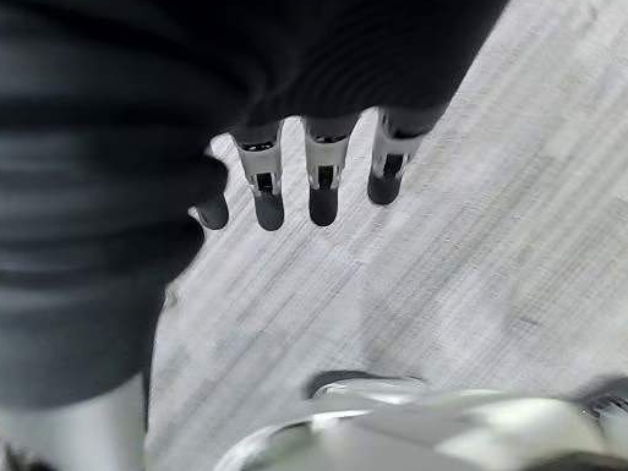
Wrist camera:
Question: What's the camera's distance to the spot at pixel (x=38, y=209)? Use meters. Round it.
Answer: roughly 0.05 meters

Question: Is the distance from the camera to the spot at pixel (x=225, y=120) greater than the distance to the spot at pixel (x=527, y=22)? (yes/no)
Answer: no

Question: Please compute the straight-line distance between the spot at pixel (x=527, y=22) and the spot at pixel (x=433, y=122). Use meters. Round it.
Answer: roughly 0.61 meters

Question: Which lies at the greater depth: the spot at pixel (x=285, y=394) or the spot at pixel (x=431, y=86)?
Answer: the spot at pixel (x=285, y=394)

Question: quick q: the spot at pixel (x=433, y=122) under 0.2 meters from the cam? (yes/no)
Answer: yes

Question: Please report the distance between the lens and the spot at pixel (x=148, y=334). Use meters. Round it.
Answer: roughly 0.07 meters

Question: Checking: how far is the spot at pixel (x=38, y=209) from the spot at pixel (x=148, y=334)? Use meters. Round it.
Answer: roughly 0.03 meters

